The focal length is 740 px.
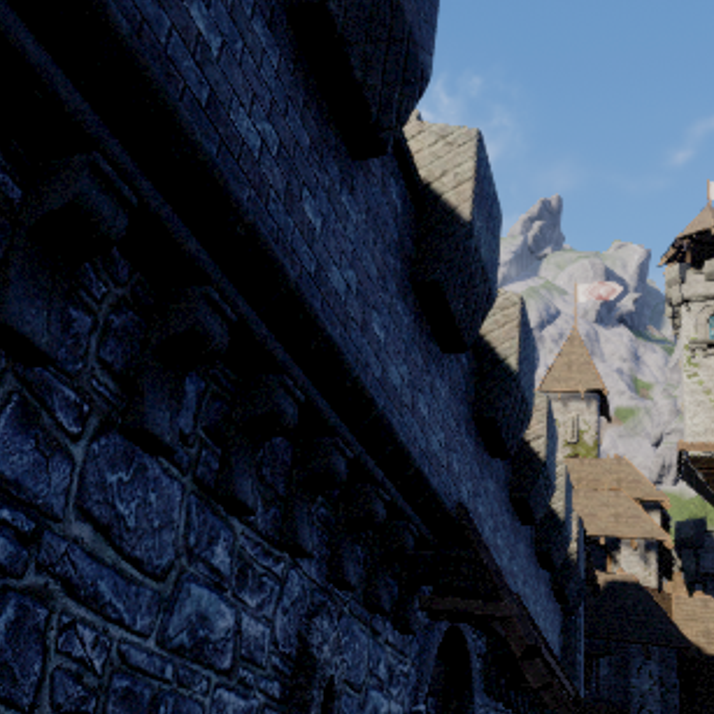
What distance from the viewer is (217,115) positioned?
3877mm

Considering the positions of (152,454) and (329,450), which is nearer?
(152,454)

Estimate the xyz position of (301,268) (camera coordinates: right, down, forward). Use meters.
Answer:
(-0.39, -0.55, 4.81)

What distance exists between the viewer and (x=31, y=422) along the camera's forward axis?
2979 millimetres

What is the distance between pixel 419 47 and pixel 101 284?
131 inches

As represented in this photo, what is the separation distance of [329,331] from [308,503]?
136cm

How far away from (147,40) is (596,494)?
138 feet

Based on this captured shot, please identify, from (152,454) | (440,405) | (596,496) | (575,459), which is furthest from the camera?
(575,459)

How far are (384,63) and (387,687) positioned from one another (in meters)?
5.65

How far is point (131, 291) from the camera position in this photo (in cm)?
372

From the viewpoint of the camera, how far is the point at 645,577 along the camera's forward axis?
38087 millimetres

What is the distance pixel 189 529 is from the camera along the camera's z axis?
13.5ft

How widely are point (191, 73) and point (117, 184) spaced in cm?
87

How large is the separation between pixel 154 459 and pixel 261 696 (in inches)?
81.4

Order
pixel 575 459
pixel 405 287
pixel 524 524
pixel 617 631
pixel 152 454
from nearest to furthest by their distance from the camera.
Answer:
pixel 152 454, pixel 405 287, pixel 524 524, pixel 617 631, pixel 575 459

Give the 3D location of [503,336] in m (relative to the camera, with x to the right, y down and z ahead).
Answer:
(1.78, -0.23, 10.10)

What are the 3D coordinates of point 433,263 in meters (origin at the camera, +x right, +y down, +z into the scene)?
(0.64, -0.83, 7.22)

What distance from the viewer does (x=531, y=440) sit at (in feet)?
40.9

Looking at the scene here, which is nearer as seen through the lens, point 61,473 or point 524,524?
point 61,473

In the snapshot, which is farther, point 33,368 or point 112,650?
point 112,650

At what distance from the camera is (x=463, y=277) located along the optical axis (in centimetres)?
755

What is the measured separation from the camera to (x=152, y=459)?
3.81 m

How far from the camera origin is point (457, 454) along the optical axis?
879cm
